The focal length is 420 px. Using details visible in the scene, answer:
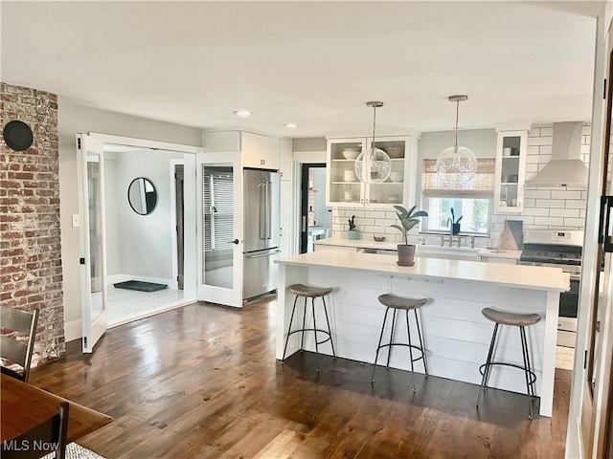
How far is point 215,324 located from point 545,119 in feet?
14.5

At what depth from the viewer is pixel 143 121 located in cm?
500

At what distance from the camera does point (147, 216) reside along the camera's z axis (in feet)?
23.2

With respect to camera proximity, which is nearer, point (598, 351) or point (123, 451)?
point (598, 351)

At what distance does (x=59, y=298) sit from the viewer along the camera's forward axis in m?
4.00

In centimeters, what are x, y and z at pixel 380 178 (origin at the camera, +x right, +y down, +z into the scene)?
(71, -49, 405)

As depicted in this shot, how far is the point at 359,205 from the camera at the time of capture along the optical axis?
19.6 feet

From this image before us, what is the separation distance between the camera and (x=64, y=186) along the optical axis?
4.09m

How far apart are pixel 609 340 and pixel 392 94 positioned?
2.66 metres

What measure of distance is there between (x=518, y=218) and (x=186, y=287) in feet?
15.1

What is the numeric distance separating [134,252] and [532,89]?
6.40 m

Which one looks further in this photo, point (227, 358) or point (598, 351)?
point (227, 358)

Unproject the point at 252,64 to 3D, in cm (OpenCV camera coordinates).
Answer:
(-36, -109, 278)

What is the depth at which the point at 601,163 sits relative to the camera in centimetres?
194

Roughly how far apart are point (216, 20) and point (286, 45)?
0.46m

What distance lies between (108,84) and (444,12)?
8.73 ft

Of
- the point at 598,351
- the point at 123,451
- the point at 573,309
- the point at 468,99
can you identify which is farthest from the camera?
the point at 573,309

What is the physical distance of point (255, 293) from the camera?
6109 millimetres

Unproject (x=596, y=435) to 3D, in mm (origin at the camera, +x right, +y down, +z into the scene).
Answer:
(1020, 726, 1485)

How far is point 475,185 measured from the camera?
5.51 meters

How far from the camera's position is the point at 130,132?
4836mm

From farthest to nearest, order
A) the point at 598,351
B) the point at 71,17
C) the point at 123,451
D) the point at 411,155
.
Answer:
the point at 411,155, the point at 123,451, the point at 71,17, the point at 598,351

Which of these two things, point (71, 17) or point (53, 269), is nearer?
point (71, 17)
